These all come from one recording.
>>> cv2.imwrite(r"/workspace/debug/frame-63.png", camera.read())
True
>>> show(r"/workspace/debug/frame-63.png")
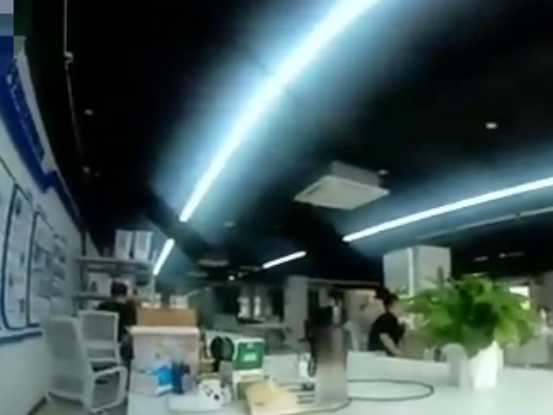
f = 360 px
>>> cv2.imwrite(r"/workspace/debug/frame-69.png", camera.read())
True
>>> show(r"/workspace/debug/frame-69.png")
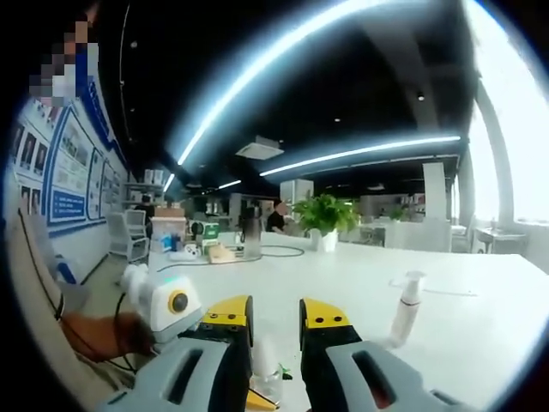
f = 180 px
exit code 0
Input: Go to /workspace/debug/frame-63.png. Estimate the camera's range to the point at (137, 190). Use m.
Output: approx. 4.98 m
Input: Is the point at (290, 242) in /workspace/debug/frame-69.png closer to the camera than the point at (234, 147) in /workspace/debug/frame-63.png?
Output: yes
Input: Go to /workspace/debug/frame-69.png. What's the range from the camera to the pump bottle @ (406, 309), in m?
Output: approx. 0.19 m
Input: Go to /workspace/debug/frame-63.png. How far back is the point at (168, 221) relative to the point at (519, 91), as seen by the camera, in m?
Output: approx. 3.39 m
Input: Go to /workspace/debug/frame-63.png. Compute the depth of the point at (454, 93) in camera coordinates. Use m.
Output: approx. 2.61 m
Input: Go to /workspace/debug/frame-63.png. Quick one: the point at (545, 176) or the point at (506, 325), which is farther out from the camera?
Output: the point at (545, 176)
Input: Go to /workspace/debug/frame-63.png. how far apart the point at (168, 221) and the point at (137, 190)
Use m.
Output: approx. 0.93 m
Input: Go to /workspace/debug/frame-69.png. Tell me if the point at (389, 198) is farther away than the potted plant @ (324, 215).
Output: yes
